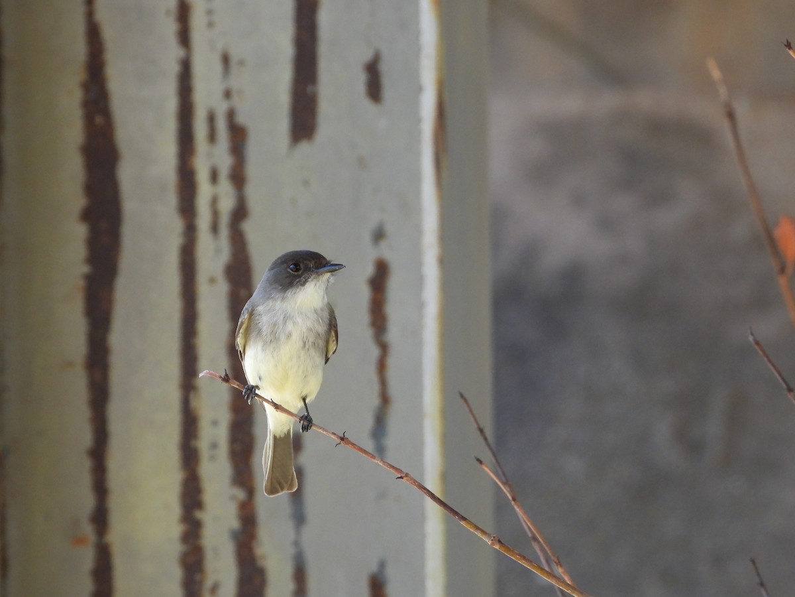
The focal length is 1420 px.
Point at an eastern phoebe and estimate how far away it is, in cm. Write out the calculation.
Position in the image: (287, 351)
Opposite edges: (273, 494), (297, 251)
Apparent span = sqrt((297 - 273)^2 + (494 - 251)^2) = 244 px
Actual span: about 14.5 cm
Distance from the camera = focal length * actual span / apparent span = 1420 * 14.5 / 244 = 84.4 cm
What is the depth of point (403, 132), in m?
0.921
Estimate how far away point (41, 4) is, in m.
0.917
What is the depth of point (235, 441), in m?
0.939
